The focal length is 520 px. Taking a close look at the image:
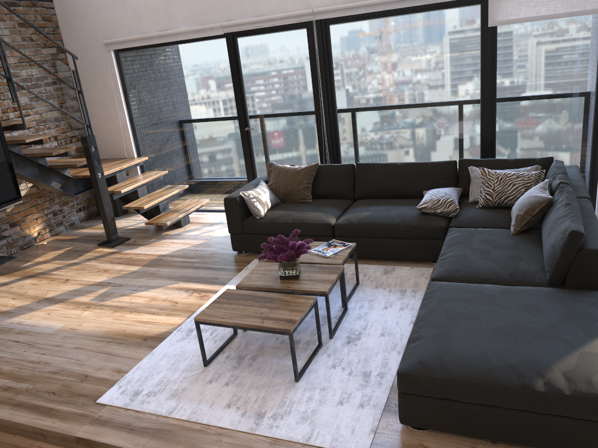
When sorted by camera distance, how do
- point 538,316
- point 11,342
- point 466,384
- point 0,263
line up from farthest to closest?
point 0,263 → point 11,342 → point 538,316 → point 466,384

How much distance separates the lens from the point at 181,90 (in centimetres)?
607

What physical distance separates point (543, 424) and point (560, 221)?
1401 mm

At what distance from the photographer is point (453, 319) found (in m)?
2.73

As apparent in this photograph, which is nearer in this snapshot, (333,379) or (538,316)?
(538,316)

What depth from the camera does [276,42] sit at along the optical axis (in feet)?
17.9

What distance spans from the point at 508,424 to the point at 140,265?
374cm

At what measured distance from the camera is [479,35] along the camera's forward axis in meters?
4.73

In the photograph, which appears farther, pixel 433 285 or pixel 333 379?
pixel 433 285

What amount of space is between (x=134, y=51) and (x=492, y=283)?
496 centimetres

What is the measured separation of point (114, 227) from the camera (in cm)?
574

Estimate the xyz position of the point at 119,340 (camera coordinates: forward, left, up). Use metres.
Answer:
(3.70, 1.28, -0.78)

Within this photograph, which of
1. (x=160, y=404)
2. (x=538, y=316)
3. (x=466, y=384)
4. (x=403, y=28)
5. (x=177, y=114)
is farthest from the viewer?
(x=177, y=114)

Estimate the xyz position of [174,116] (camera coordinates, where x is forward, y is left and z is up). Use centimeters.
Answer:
(624, 150, 139)

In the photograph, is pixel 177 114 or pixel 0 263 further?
pixel 177 114

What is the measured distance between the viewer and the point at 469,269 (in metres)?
3.29

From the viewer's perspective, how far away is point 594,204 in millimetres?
4842

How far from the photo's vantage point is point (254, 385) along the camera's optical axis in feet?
9.86

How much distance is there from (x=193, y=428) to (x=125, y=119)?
472 cm

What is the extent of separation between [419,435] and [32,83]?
4.56m

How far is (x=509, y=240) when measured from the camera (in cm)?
364

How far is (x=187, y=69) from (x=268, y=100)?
1.05 metres

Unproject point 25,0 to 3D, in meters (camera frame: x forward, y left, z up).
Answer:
(5.87, 3.10, 2.62)
